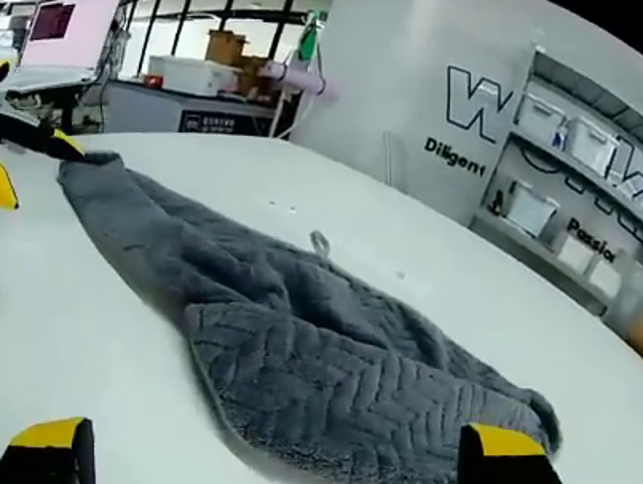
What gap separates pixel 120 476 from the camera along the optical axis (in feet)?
0.388

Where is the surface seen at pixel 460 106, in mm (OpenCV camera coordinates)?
(1158, -1109, 2430)

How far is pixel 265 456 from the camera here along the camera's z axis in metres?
0.167

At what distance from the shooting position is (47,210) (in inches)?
12.13

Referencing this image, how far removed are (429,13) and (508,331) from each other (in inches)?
117.67

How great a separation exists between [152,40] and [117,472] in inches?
271.65

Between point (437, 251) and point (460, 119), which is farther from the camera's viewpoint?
point (460, 119)

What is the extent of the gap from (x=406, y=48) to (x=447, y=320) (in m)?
2.874

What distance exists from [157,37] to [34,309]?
262.27 inches

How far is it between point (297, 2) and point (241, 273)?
4.657 meters

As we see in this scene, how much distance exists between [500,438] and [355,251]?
1.343 ft

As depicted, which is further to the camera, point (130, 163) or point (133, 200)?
point (130, 163)

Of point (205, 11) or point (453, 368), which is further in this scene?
point (205, 11)

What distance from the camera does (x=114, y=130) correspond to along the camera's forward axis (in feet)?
8.102

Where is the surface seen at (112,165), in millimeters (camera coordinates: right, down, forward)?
(-292, -115, 402)

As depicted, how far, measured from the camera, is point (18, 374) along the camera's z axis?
135 millimetres

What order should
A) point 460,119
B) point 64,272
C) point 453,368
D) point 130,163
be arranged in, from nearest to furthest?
point 64,272 → point 453,368 → point 130,163 → point 460,119

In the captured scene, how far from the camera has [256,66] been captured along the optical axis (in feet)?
9.237

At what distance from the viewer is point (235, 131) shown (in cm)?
262.6

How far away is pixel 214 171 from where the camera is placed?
623 mm

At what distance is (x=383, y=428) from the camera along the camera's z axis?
0.184 m

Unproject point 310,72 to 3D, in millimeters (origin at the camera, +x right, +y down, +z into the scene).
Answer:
(-55, -1411, 2551)

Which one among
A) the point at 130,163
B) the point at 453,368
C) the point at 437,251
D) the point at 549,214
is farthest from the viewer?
the point at 549,214
